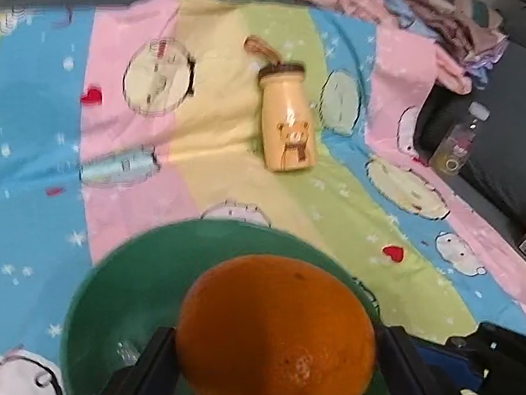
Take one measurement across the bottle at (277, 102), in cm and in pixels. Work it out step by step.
Physical size ≈ 6.3 cm
Endpoints: (259, 106), (307, 98)
Size in pixels = sqrt((307 - 259)^2 + (106 - 98)^2) = 49 px
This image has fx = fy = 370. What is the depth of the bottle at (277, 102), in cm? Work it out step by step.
Depth = focal length * physical size / size in pixels = 370 * 6.3 / 49 = 47.6 cm
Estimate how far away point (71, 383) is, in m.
0.159
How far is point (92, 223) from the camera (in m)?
0.338
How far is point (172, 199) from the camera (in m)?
0.391
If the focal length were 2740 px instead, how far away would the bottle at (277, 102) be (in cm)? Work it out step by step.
Depth = focal length * physical size / size in pixels = 2740 * 6.3 / 49 = 352.3 cm
